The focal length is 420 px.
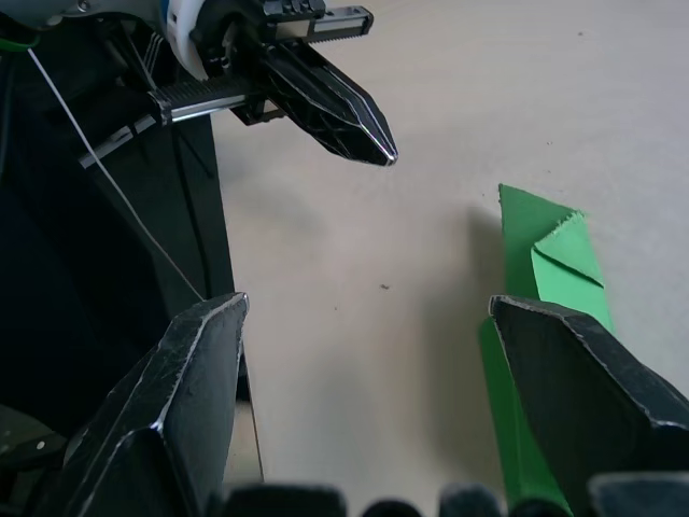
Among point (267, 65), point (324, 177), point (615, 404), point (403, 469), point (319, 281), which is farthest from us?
point (324, 177)

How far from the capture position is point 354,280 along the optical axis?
209 millimetres

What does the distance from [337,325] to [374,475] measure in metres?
0.066

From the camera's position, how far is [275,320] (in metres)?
0.202

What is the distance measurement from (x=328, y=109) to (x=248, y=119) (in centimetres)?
4.7

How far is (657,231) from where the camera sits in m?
0.189

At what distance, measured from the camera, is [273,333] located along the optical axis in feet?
0.649

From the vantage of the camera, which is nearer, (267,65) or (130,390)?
(130,390)

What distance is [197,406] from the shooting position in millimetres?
67

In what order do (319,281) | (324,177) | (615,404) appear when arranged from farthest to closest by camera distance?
1. (324,177)
2. (319,281)
3. (615,404)

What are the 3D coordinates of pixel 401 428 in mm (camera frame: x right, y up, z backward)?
(22, -65, -158)

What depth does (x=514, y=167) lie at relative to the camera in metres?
0.238

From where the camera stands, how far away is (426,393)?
0.165 metres

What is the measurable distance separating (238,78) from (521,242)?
143 mm

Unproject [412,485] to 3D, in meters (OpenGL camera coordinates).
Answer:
(0.024, -0.079, -0.144)

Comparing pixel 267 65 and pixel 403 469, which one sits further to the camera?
pixel 267 65

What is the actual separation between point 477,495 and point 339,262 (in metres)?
0.172

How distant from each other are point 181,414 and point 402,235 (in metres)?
0.172

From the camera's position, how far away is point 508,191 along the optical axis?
189 mm

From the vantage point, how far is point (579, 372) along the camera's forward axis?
0.224 feet

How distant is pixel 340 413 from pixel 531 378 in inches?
3.86

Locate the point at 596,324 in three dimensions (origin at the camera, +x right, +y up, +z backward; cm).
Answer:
(4.4, -1.2, -7.3)

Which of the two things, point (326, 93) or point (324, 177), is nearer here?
point (326, 93)
